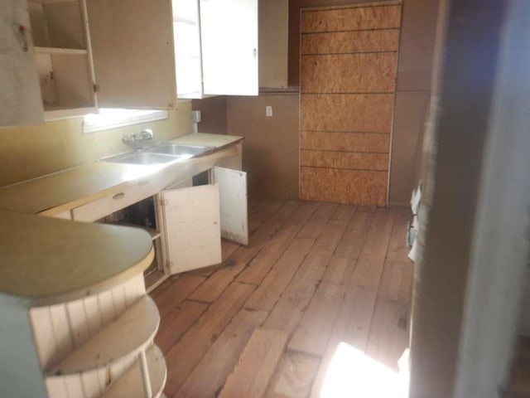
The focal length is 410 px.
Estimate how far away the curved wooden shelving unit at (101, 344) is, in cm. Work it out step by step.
Edges: (53, 375), (151, 298)
Actual span ≈ 42.6 cm
Span in pixels = √((151 - 53)² + (375 - 298)²) = 125 px
Depth = focal length × actual span / span in pixels = 410 × 42.6 / 125 = 139.7 cm
